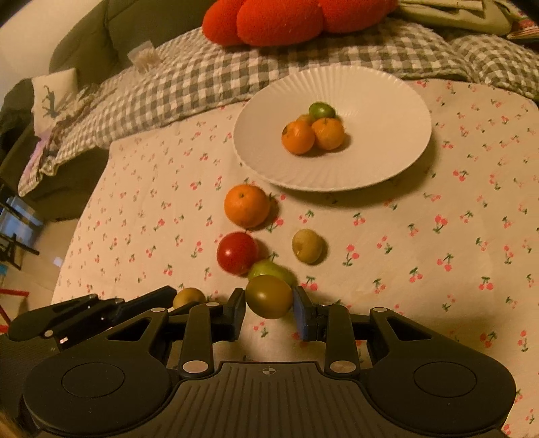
For the tangerine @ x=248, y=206 to get to the white ribbed plate @ x=386, y=117, it must be dragged across the image to the right.
The white ribbed plate @ x=386, y=117 is the target; the vertical direction the tangerine needs to travel in the image is up.
The way the tangerine must go, vertically in the frame, to land at the green fruit @ x=319, y=110 is up.
